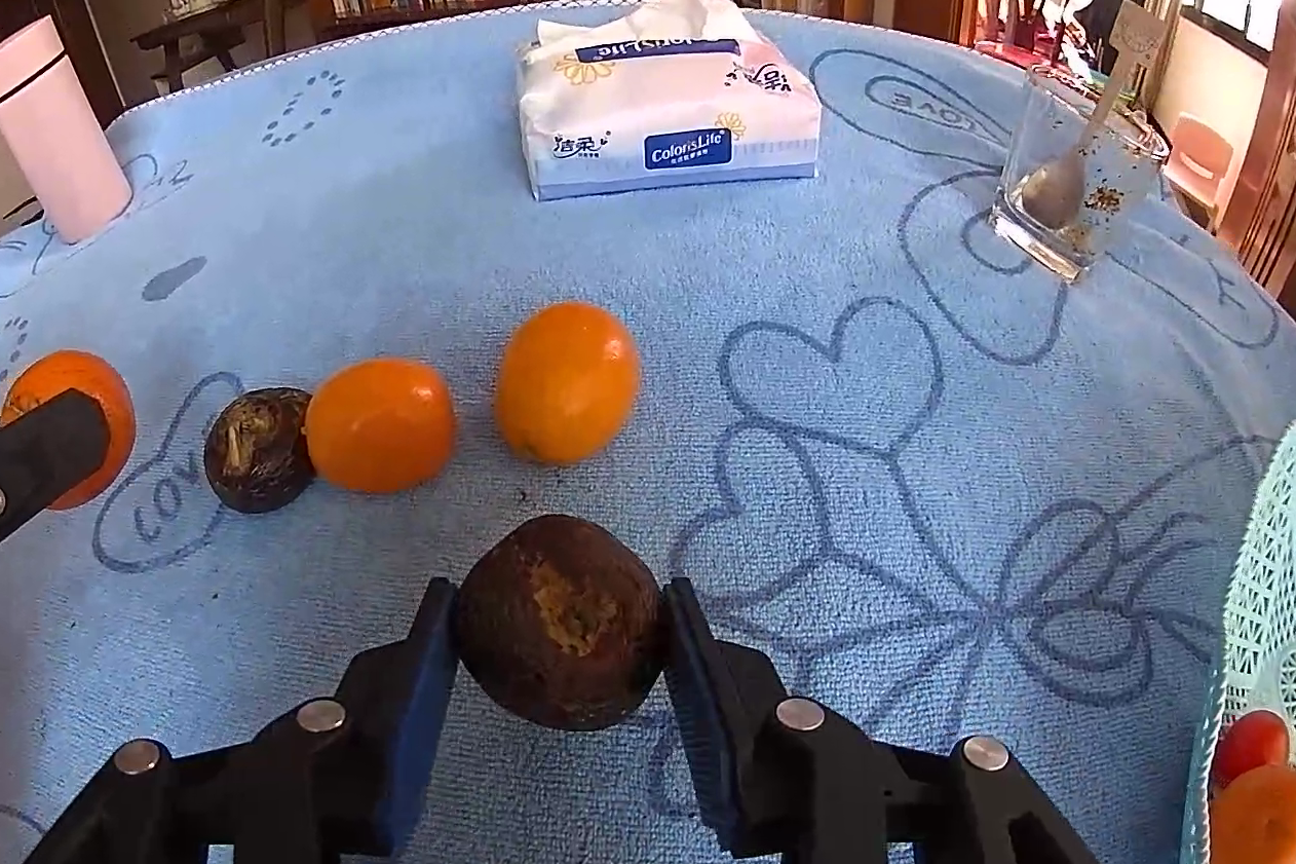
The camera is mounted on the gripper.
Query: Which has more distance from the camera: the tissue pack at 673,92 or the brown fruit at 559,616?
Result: the tissue pack
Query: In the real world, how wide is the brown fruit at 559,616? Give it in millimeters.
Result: 39 millimeters
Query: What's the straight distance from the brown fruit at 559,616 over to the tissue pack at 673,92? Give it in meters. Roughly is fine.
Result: 0.21 meters
